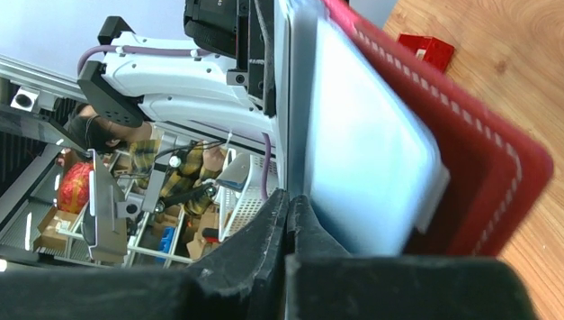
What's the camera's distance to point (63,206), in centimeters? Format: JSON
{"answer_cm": 414.6}
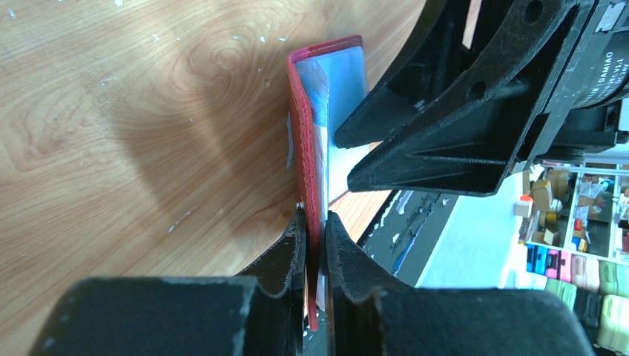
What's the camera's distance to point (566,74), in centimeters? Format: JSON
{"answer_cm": 12.7}
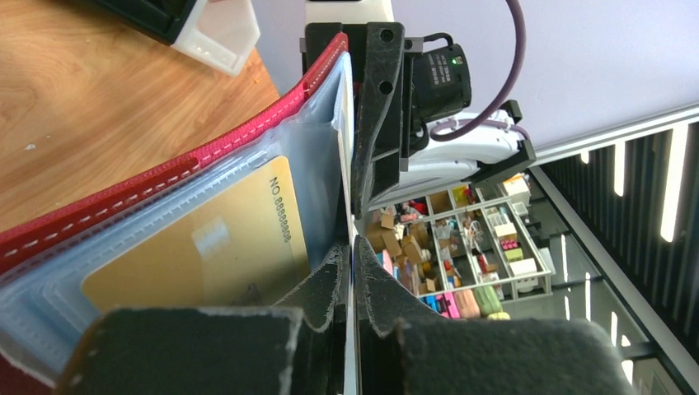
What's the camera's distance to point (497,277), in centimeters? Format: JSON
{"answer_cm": 432.2}
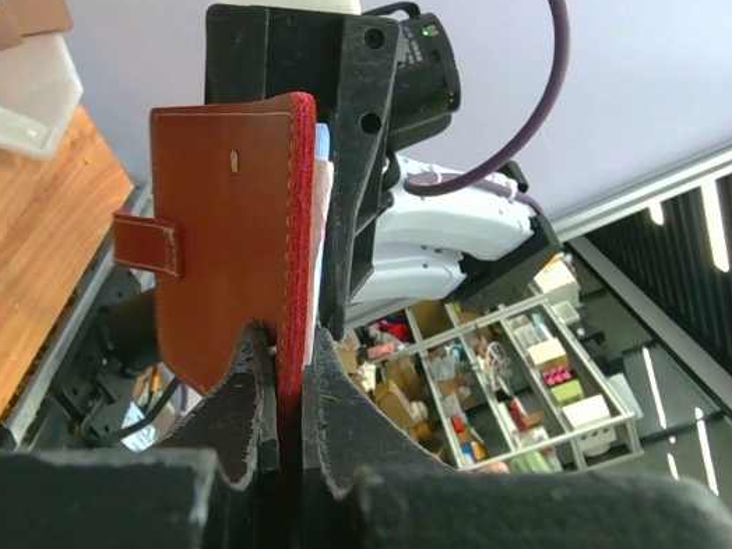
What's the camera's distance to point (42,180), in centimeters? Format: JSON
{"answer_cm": 50.5}
